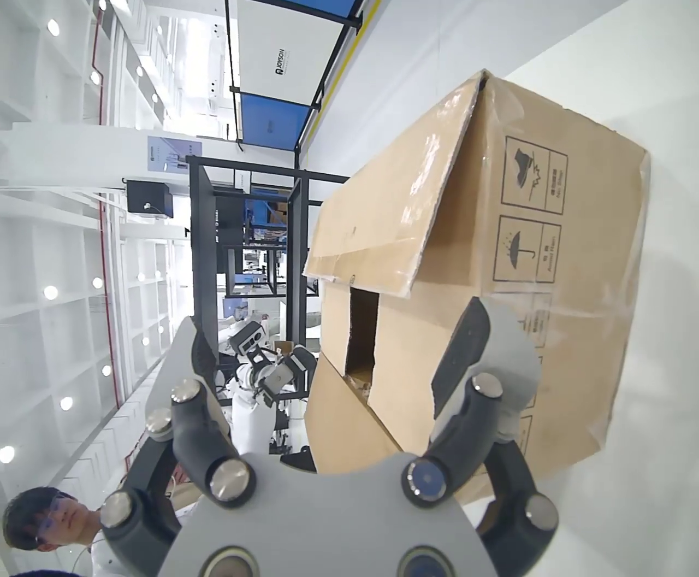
Distance, the box at pixel (x=492, y=261) to point (x=76, y=530)? [mm] Roughly is fine. Tell me briefly.
=> 1266 millimetres
How much more distant than the box at pixel (x=492, y=261) is point (x=509, y=17)? [mm] Roughly is fine. Tell me briefly.
=> The gap is 692 millimetres.
Quick one: depth of point (x=76, y=530)? [mm] Roughly is fine. Tell me briefly.
=> Roughly 685 millimetres from the viewpoint.
What's the distance to point (x=165, y=180) from the camera position? [mm] Roughly is fine. Tell me briefly.
=> Roughly 3260 millimetres from the viewpoint.
Is point (x=114, y=340) less than 10000 millimetres away from where the picture was taken? Reply YES or NO.
=> YES.
Is point (x=154, y=421) nearer than 200 millimetres to the camera or not? Reply YES or NO.
=> YES.
